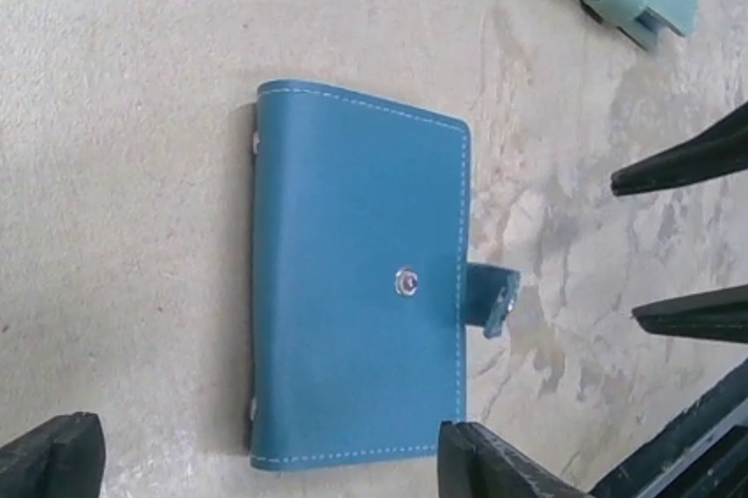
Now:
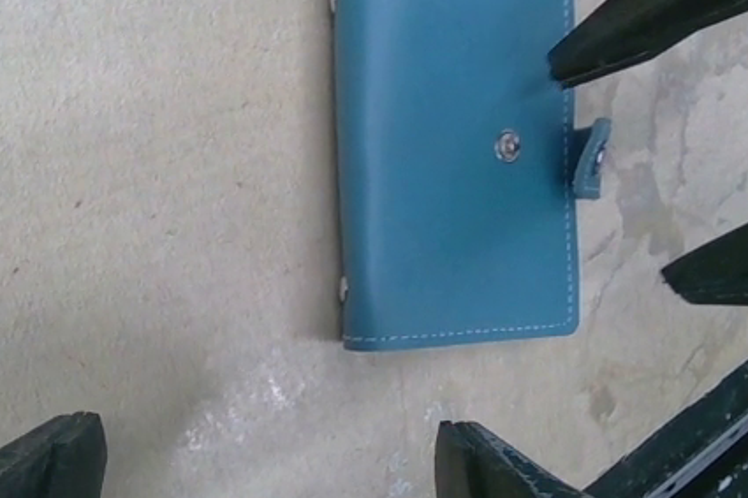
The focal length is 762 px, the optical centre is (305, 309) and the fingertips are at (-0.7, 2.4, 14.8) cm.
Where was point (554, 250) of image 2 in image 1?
[445, 375]
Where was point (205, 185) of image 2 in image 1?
[127, 310]
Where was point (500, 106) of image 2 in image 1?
[402, 243]
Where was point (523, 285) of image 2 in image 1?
[416, 407]
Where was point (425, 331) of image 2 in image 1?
[325, 451]
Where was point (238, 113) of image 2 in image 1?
[162, 243]
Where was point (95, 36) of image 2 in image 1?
[32, 171]
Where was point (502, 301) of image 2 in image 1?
[398, 423]
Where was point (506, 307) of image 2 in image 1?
[402, 428]
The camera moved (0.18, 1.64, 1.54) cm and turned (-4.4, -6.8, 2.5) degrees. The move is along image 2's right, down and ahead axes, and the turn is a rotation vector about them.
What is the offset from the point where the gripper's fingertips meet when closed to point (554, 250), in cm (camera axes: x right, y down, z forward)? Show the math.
In image 1: (445, 375)
Lens distortion: small
Corrected for the turn = (445, 375) rotated by (4.4, 6.8, -2.5) degrees = (542, 309)
Parallax in y = 309 - 250 = 59 px
Pixels from centre = 309 - 309 = 0 px
Depth = (focal length × move down - pixels from centre × move ahead) / parallax = (762 × 1.64 - 0 × 1.54) / 59 = (1249.68 - 0) / 59 = 1249.68 / 59 = 21.2 cm
Right of the camera = (x - centre x) × depth / focal length = (554 - 305) × 21.2 / 762 = 6.9 cm
Down from the camera = (y - centre y) × depth / focal length = (250 - 309) × 21.2 / 762 = -1.6 cm
Offset = (right, down, depth) - fingertips = (6.9, -1.6, 21.2) - (-0.7, 2.4, 14.8) = (7.6, -4.0, 6.4) cm
Between the fingers? no
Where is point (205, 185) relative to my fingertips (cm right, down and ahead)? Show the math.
In image 1: (127, 310)
Lens distortion: small
Corrected for the turn = (127, 310) rotated by (4.4, 6.8, -2.5) degrees = (219, 258)
Parallax in y = 258 - 185 = 73 px
Pixels from centre = 258 - 309 = -51 px
Depth = (focal length × move down - pixels from centre × move ahead) / parallax = (762 × 1.64 - (-51) × 1.54) / 73 = (1249.68 - (-78.54)) / 73 = 1328.22 / 73 = 18.2 cm
Right of the camera = (x - centre x) × depth / focal length = (205 - 305) × 18.2 / 762 = -2.4 cm
Down from the camera = (y - centre y) × depth / focal length = (185 - 309) × 18.2 / 762 = -3.0 cm
Offset = (right, down, depth) - fingertips = (-2.4, -3.0, 18.2) - (-0.7, 2.4, 14.8) = (-1.7, -5.4, 3.4) cm
Between the fingers? no
